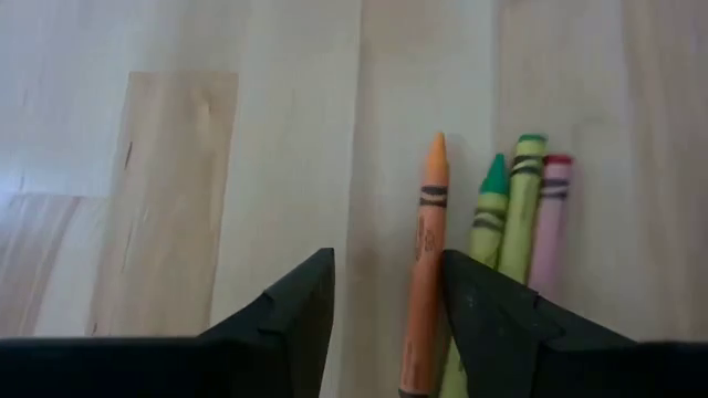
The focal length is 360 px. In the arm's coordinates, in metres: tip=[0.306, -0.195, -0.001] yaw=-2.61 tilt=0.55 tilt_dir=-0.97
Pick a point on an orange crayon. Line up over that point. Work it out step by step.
Orange crayon: pixel (418, 346)
Spot straight below the gripper: (389, 265)
Offset right in the picture: about 0.008 m
Offset up in the picture: about -0.024 m
Picture right, in the arm's axes = (cos(yaw), sin(yaw)) = (cos(-2.61), sin(-2.61)) = (-0.862, -0.507)
Picture up, in the arm's axes = (-sin(yaw), cos(yaw)) = (0.507, -0.862)
Move = offset right * picture right + offset up * picture up = 0.008 * (-0.862, -0.507) + (-0.024) * (0.507, -0.862) = (-0.019, 0.017) m
Goal = tip + move = (0.306, -0.195) + (-0.019, 0.017) = (0.287, -0.178) m
Distance to move = sqrt((-0.019)^2 + 0.017^2) = 0.025 m
Lined up to begin with (within 0.02 m)? 0.025 >= 0.02, so no
